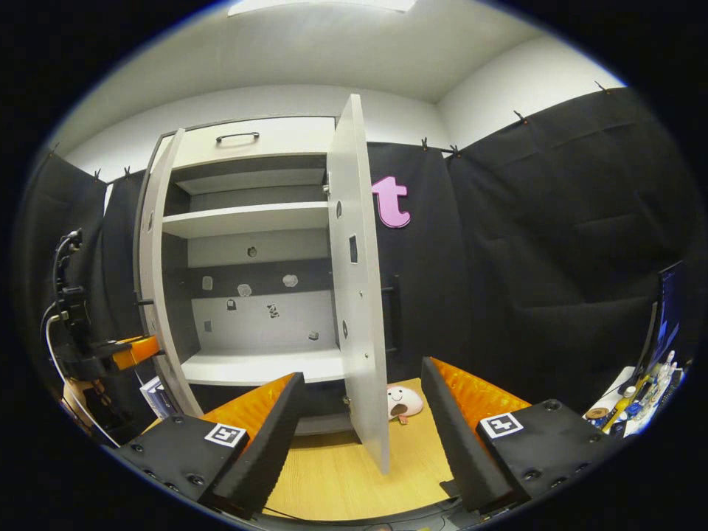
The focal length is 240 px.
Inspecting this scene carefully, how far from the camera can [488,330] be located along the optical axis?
3.266 ft

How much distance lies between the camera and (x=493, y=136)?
3.120 feet

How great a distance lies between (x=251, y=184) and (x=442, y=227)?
90.0cm

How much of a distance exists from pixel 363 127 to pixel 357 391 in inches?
21.14

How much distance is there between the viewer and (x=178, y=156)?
0.438m

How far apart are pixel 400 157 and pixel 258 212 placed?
96.8 centimetres

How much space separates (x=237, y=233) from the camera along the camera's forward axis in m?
0.771

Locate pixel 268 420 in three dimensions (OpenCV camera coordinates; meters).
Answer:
(-0.040, 0.081, 0.082)

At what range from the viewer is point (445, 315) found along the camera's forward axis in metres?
1.081

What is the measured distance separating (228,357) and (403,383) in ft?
2.627

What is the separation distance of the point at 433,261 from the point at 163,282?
3.643 feet

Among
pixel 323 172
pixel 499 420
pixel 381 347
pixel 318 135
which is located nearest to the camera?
pixel 499 420

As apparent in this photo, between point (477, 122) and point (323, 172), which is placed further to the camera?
point (477, 122)

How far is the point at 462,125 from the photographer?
5.345 feet

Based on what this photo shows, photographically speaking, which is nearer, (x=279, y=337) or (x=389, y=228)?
(x=279, y=337)

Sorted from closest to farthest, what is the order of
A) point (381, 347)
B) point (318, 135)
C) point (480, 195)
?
point (381, 347), point (318, 135), point (480, 195)

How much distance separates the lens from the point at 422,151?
1.204 meters

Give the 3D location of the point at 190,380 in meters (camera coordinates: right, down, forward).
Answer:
(-0.418, 0.328, 0.426)

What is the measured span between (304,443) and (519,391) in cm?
100.2

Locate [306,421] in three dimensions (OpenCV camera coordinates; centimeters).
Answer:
(-15.0, 54.5, 57.4)

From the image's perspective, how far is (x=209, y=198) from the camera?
2.384ft

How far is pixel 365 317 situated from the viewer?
31.8 centimetres

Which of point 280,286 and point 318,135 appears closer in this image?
point 318,135
